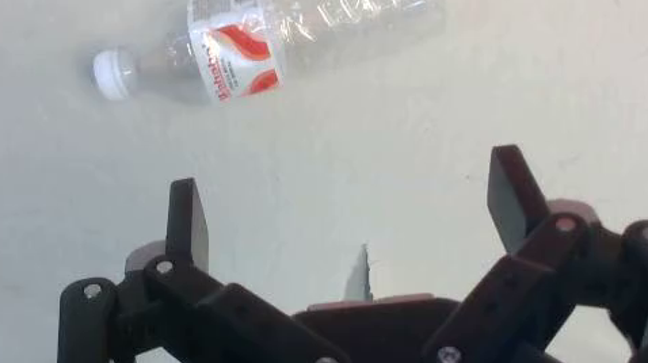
[request] With x increasing to the right across the image, is the x-coordinate of the white cap at (115,77) less than that of the bottle at (258,31)?
[A] no
[B] yes
[reply] B
[request] Suppose the photo fades out column by column, beginning on the left. Is the white cap at (115,77) gone before the middle of the picture?
[A] yes
[B] no
[reply] A
